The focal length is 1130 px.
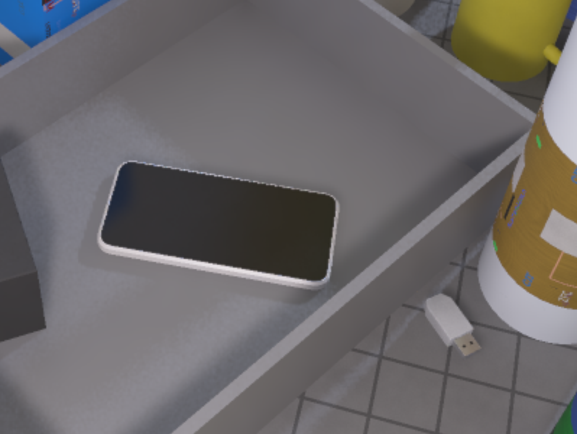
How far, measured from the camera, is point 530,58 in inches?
31.66

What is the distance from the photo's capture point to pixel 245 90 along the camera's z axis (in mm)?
791

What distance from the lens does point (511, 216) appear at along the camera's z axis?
65.5 centimetres

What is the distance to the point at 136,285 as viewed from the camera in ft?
2.271

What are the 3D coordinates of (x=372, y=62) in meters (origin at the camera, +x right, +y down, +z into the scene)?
(0.058, -0.106, 0.779)

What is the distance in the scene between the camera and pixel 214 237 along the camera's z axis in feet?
2.322

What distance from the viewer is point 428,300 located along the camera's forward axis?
2.295 feet

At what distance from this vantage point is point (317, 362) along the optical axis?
0.648 meters

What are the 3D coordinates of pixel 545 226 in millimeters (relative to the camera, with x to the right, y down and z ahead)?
(138, 4, 626)

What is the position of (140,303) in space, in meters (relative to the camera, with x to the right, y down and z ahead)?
(-0.089, 0.052, 0.686)

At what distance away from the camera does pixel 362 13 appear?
0.756 metres

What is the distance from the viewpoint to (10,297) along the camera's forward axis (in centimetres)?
62.7
